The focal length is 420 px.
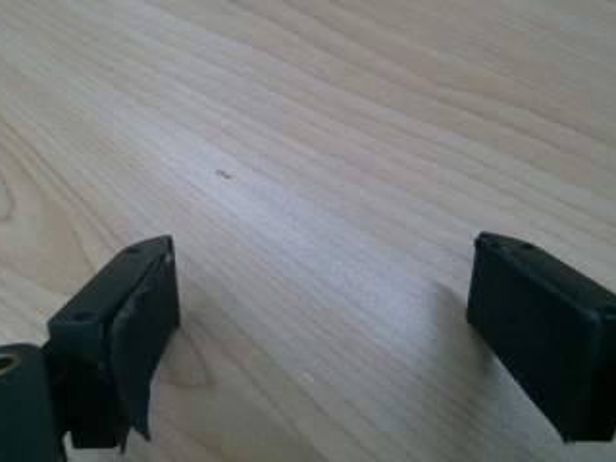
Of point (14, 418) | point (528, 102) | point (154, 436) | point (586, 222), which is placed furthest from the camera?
point (528, 102)

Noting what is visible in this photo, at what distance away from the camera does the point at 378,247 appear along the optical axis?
11.5 centimetres

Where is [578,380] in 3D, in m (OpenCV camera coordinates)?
(0.041, 0.022, 0.064)

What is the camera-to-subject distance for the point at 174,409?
93mm

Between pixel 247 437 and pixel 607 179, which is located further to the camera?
pixel 607 179

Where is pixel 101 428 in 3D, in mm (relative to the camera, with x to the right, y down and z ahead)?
(-32, 30, 63)

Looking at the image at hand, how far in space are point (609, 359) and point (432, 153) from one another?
82mm

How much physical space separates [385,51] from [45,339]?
0.143m

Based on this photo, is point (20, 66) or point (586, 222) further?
point (20, 66)

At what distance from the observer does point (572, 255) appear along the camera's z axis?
0.383ft

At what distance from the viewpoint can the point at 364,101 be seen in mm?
142

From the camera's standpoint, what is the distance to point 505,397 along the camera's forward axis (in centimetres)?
9.8

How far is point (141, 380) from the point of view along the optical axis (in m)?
0.069

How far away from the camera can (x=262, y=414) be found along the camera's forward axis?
0.305ft

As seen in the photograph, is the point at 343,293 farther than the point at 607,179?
No

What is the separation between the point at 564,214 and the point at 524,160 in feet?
0.067

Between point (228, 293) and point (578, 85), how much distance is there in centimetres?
13.9

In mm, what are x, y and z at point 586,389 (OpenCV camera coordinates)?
(41, 24, 64)

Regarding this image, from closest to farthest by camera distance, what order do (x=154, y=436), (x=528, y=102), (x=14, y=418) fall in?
1. (x=14, y=418)
2. (x=154, y=436)
3. (x=528, y=102)

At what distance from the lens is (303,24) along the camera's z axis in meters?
0.162

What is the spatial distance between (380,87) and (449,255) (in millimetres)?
65

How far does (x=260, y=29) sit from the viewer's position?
15.9cm

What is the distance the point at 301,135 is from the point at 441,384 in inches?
3.21
